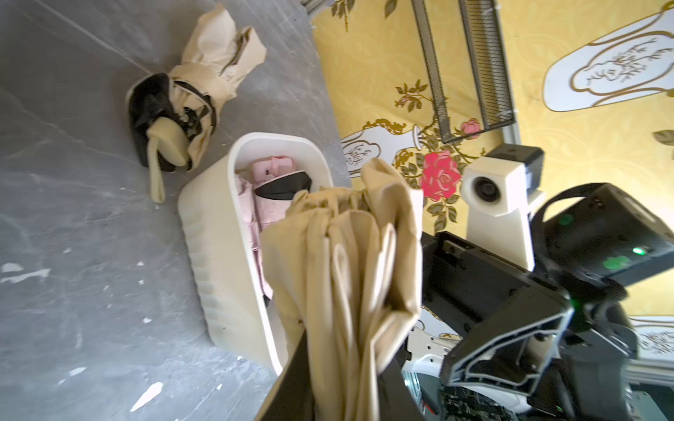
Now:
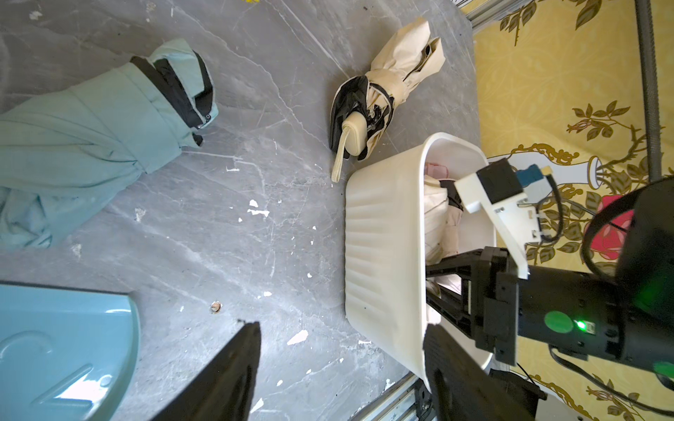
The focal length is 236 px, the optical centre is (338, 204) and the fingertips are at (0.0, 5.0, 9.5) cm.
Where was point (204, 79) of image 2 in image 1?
out of view
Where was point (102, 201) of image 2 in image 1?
out of view
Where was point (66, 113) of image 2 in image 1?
out of view
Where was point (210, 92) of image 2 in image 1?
out of view
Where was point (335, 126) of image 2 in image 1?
[137, 137]
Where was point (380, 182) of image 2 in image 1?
[200, 196]
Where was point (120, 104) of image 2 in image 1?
out of view
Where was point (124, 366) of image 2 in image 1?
out of view
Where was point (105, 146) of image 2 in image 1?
out of view
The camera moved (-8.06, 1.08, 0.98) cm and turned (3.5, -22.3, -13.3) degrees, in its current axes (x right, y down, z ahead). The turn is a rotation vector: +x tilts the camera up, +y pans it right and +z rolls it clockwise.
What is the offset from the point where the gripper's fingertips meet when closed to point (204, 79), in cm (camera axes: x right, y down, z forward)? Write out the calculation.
Match in image 1: out of view, so can't triangulate
Estimated depth ≈ 19.2 cm
Right of the camera ≈ -10.9 cm
Down from the camera ≈ -9.5 cm
From the fingertips = (right, down, depth) - fingertips = (-10.9, -9.5, 19.2) - (0.0, 5.0, 9.5) = (-10.9, -14.5, 9.7) cm
Is that point where the fingertips would close? no
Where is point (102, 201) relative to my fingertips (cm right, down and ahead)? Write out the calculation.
Match in image 1: out of view, so can't triangulate
Estimated depth ≈ 16.6 cm
Right of the camera = (x - centre x) × depth / focal length = (102 - 338) × 16.6 / 236 = -16.6 cm
Down from the camera = (y - centre y) × depth / focal length = (201 - 204) × 16.6 / 236 = -0.2 cm
From the fingertips = (right, down, depth) - fingertips = (-16.6, -0.2, 16.6) - (0.0, 5.0, 9.5) = (-16.6, -5.2, 7.1) cm
Is that point where the fingertips would close? no
